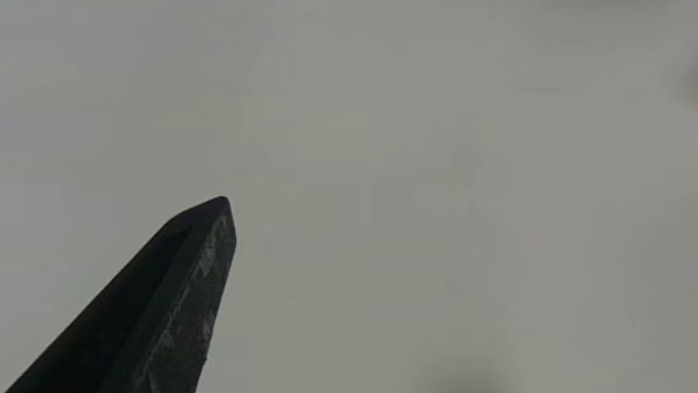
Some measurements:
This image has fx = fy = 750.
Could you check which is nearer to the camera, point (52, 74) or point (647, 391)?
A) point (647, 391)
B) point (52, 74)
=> A
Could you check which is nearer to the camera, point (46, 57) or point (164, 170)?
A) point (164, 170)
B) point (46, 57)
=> A
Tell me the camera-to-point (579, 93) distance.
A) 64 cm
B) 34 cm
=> B
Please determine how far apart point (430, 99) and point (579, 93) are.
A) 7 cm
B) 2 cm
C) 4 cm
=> A
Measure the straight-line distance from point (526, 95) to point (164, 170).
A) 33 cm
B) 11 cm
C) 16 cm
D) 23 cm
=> C
